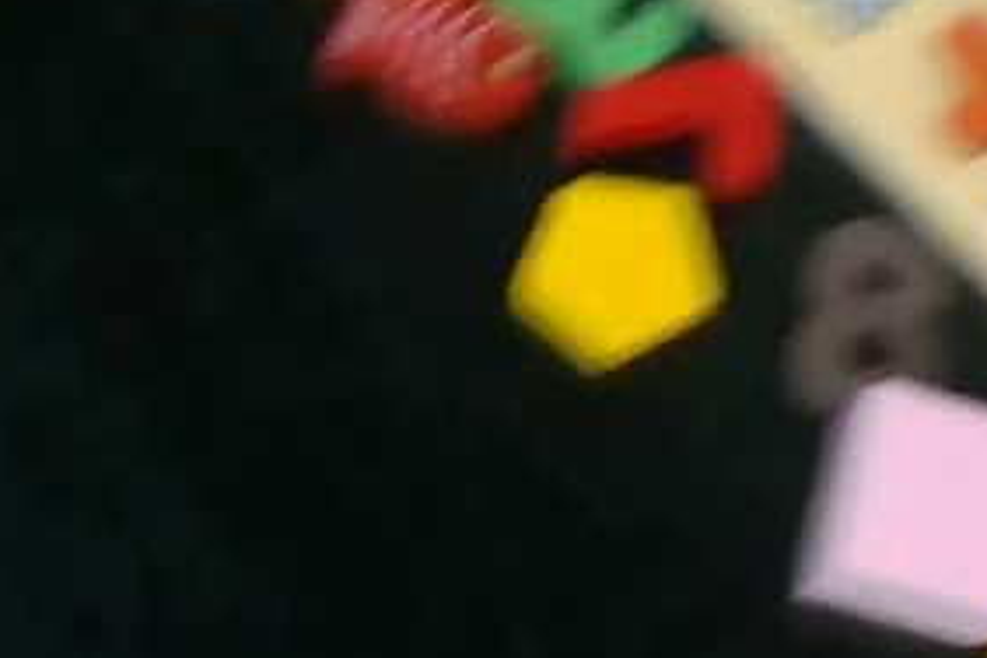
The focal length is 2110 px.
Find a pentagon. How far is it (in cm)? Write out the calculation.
Position in the image: (621, 274)
Edge pixels: (514, 317), (709, 213)
Apparent size = √((709 − 514)² + (317 − 213)²) = 221 px
Actual size ≈ 4.3 cm
Depth = focal length × actual size / apparent size = 2110 × 4.3 / 221 = 41.1 cm
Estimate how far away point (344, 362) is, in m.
0.397
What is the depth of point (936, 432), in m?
0.379
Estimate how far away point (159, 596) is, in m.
0.383
